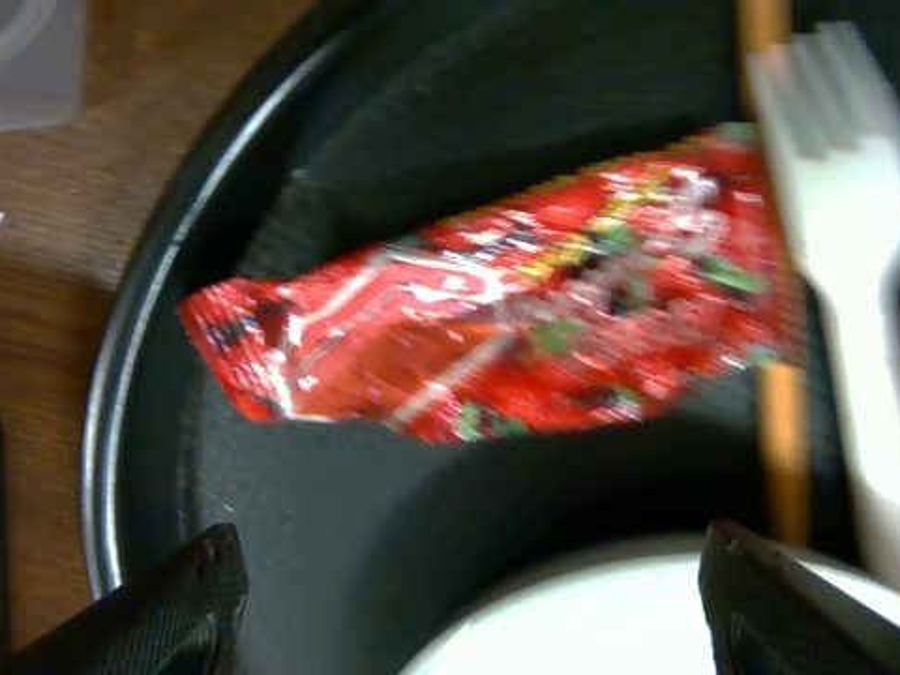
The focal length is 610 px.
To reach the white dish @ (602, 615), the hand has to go right.
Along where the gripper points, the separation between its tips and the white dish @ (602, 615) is 4.2 cm.
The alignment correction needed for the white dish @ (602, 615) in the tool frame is 3.4 cm to the right and 6.5 cm down.
